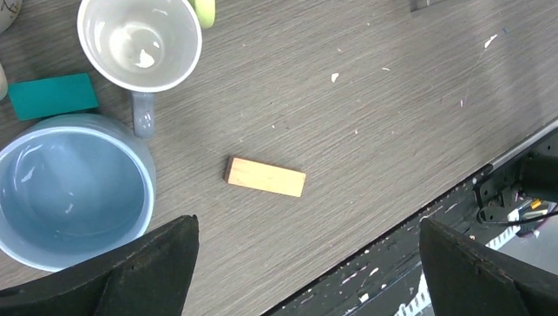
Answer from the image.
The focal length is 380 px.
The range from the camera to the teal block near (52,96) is 27.8 centimetres.
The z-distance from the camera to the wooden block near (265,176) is 35.5 centimetres.
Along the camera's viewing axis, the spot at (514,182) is 49.4 centimetres out.
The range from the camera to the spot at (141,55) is 31.1 centimetres.
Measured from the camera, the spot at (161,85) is 24.4 centimetres away.
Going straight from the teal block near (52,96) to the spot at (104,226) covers 10.7 centimetres.
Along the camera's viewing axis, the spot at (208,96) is 34.1 centimetres out.
